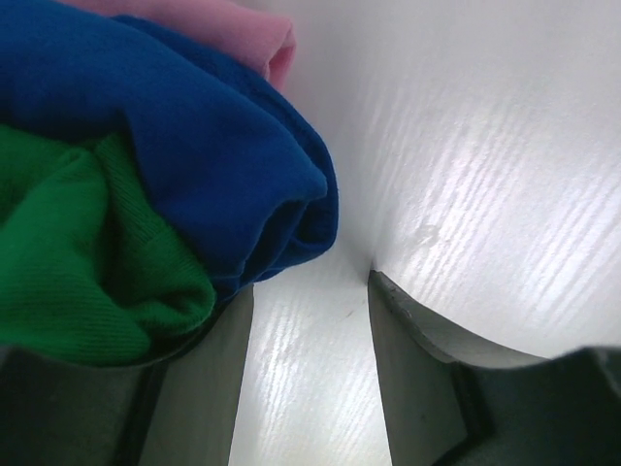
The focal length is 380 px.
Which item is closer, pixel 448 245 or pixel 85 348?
pixel 85 348

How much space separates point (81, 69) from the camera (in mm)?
79

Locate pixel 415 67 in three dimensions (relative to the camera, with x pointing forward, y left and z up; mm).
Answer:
(114, -30, 49)

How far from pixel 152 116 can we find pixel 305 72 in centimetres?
5.3

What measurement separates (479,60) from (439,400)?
0.316 feet

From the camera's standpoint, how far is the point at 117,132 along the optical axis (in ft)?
0.27

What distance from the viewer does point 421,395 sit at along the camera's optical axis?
3.06 inches

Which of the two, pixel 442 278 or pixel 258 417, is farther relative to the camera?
pixel 258 417

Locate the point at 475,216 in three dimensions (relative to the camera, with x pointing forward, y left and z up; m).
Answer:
(0.134, -0.057, 0.005)

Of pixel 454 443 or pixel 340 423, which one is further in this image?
pixel 340 423

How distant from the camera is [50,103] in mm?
80

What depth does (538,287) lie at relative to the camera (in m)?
0.15

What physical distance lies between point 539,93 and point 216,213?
0.10 m

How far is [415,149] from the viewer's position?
0.410ft

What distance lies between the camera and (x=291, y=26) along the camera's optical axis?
107 mm

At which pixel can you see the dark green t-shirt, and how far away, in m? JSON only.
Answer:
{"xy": [79, 263], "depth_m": 0.069}

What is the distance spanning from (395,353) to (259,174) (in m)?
0.06

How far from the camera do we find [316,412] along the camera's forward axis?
0.620 ft
